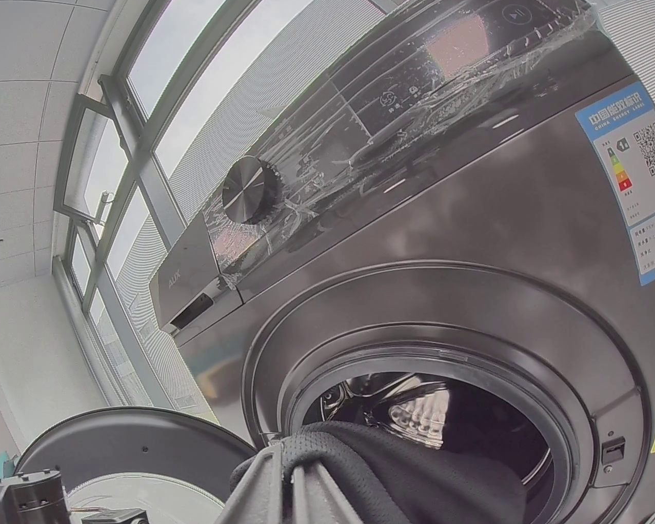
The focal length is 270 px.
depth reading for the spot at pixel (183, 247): 30.1 cm.
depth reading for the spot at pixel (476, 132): 14.7 cm.
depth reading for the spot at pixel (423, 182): 16.8 cm.
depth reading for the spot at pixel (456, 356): 18.2 cm.
